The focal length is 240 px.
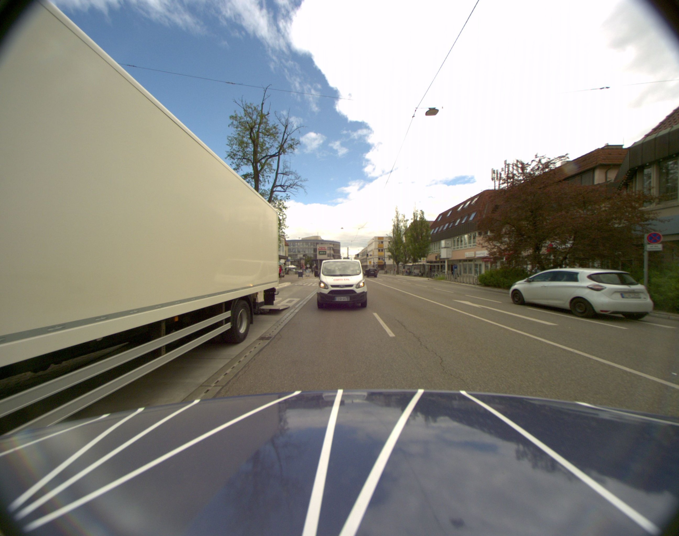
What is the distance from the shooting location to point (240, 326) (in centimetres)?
532

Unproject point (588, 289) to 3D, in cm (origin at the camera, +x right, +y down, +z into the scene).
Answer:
(734, 56, 707)

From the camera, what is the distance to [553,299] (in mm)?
8194

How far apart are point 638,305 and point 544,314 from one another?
2.78 m

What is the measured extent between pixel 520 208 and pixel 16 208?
18127mm

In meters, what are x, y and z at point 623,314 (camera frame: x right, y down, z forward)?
(7.37, 1.14, 6.22)

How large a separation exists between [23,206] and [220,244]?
2.56 metres

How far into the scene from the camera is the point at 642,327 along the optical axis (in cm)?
584

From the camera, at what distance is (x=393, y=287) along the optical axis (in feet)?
65.8

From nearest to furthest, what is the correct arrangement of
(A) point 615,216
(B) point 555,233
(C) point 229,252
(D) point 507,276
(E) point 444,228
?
(C) point 229,252 → (A) point 615,216 → (B) point 555,233 → (D) point 507,276 → (E) point 444,228

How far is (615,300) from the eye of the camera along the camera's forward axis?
6.35m

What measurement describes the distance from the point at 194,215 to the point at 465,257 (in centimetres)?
4121

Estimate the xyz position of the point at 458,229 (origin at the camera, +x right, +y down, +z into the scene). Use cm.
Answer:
(1965, -684, 3998)

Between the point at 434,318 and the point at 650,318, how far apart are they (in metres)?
4.86

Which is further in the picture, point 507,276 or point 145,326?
point 507,276

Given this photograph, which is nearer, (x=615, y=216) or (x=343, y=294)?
(x=343, y=294)

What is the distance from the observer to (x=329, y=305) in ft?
28.3

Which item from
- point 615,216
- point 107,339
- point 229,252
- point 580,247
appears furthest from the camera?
point 580,247

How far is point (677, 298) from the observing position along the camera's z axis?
5.70 meters

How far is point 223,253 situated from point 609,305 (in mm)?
9709

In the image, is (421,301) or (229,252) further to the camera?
(421,301)

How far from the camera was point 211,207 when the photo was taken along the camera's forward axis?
3848mm

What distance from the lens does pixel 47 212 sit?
1706 millimetres
